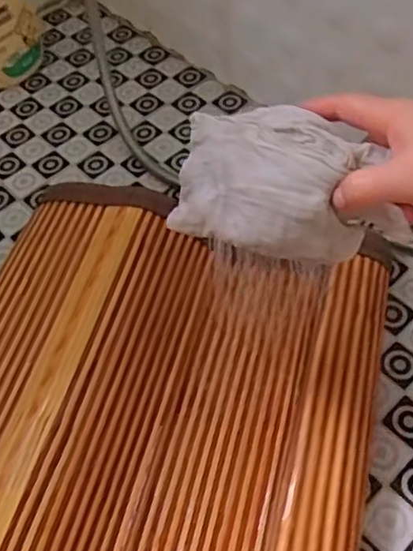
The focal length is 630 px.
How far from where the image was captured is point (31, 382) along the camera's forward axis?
515 millimetres

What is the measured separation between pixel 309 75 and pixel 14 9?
0.394m

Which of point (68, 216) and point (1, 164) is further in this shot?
point (1, 164)

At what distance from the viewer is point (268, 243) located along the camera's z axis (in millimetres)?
385

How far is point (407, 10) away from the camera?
0.524 meters

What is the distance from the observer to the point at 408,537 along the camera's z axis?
1.591 feet

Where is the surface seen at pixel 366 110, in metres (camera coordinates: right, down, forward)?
(0.101, -0.105, 0.391)

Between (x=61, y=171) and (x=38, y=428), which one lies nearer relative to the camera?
(x=38, y=428)

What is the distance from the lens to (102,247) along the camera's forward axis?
58.8 centimetres

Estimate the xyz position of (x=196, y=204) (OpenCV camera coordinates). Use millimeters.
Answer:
(-6, -45, 396)

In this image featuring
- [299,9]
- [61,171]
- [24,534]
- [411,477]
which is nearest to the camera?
[24,534]

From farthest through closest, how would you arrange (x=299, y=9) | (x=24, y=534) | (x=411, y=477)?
(x=299, y=9)
(x=411, y=477)
(x=24, y=534)

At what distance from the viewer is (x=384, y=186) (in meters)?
0.356

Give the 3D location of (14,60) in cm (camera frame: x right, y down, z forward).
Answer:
(-25.1, -28.3, 82.0)

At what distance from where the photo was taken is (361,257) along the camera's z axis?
56.0 cm

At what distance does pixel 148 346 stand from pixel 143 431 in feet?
0.224

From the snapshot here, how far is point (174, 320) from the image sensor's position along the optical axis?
1.806 ft

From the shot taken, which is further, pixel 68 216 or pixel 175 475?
pixel 68 216

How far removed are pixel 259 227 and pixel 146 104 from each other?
18.85 inches

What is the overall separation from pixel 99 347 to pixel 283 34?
1.238ft

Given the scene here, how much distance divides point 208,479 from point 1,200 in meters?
0.402

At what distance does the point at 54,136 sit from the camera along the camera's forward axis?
78.4 centimetres

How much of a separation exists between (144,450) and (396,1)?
0.432 metres
